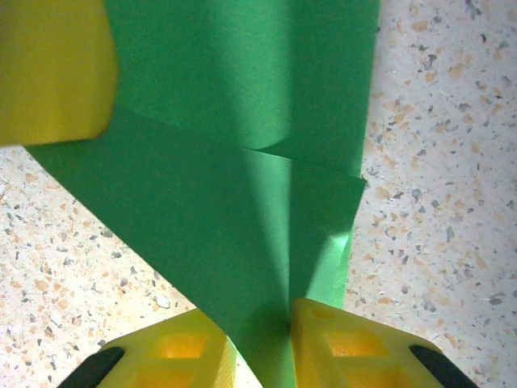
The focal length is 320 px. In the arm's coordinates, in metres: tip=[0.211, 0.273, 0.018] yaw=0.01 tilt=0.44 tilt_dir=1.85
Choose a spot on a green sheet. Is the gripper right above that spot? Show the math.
Green sheet: at (223, 169)
Spot straight below the gripper: (264, 314)
Offset right in the picture ≈ -0.011 m
Offset up in the picture ≈ 0.043 m
Picture right, in the arm's axes = (cos(yaw), sin(yaw)) = (cos(0.01), sin(0.01)) = (1.000, 0.010)
Picture up, in the arm's axes = (-sin(yaw), cos(yaw)) = (-0.010, 1.000)
Move = offset right * picture right + offset up * picture up = -0.011 * (1.000, 0.010) + 0.043 * (-0.010, 1.000) = (-0.011, 0.043) m
Target = tip + move = (0.211, 0.273) + (-0.011, 0.043) = (0.200, 0.316) m
Length of the move = sqrt((-0.011)^2 + 0.043^2) = 0.044 m
Lined up (within 0.02 m)? 0.044 >= 0.02, so no
